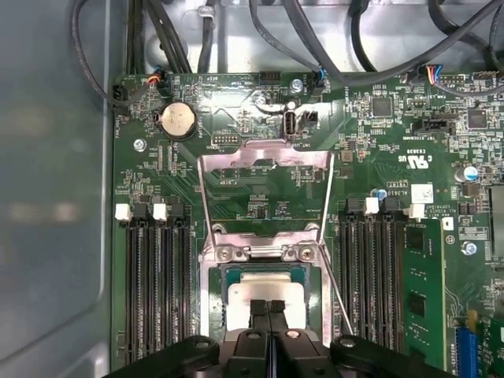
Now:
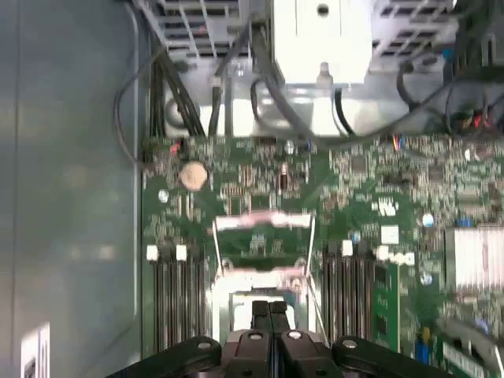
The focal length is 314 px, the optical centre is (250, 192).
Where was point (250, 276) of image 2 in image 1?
[248, 243]
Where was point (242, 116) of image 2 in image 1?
[238, 54]
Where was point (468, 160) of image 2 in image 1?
out of view
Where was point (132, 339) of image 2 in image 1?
[97, 324]
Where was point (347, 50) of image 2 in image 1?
out of view
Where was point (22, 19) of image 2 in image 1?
out of view
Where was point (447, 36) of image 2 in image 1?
out of view
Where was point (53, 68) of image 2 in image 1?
out of view
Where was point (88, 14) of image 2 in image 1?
out of view
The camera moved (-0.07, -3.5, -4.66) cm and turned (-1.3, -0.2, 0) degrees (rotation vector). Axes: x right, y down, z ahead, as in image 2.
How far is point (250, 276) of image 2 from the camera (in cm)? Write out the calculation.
Match in image 1: (248, 243)
Lens distortion: small
Corrected for the turn = (248, 243) rotated by (1.3, 0.2, 0) degrees = (249, 236)
Parallax in y = 236 - 276 = -40 px
Pixels from centre = 236 - 192 = 44 px
Depth = (focal length * move down - pixels from centre * move ahead) / parallax = (314 * (-3.5) - 44 * (-4.66)) / (-40) = (-1099 - (-205.04)) / (-40) = -893.96 / (-40) = 22.3 cm
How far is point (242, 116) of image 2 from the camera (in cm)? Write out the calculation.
Match in image 1: (238, 54)
Lens distortion: small
Corrected for the turn = (238, 54) rotated by (1.3, 0.2, 0) degrees = (239, 45)
Parallax in y = 45 - 116 = -71 px
Pixels from centre = 45 - 192 = -147 px
Depth = (focal length * move down - pixels from centre * move ahead) / parallax = (314 * (-3.5) - (-147) * (-4.66)) / (-71) = (-1099 - 685.02) / (-71) = -1784.02 / (-71) = 25.1 cm
